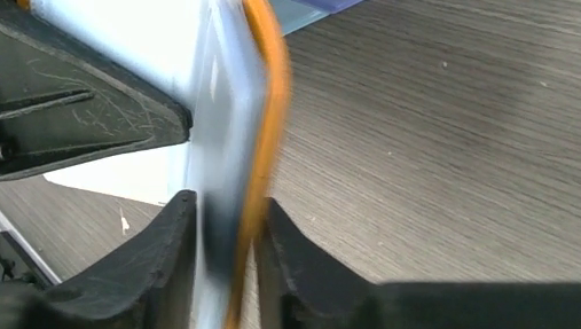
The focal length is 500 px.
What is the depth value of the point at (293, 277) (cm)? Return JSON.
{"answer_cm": 8.6}

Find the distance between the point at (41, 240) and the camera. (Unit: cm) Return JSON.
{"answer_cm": 48.6}

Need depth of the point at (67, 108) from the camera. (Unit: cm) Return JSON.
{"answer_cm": 16.9}

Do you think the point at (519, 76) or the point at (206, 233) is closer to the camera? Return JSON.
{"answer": "point at (206, 233)"}

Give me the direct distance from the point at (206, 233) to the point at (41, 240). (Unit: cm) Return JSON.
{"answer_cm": 42.7}

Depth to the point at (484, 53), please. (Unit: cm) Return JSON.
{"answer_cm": 24.3}

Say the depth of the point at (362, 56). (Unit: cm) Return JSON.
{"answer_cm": 27.7}

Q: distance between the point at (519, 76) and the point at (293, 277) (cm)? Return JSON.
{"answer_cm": 19.1}

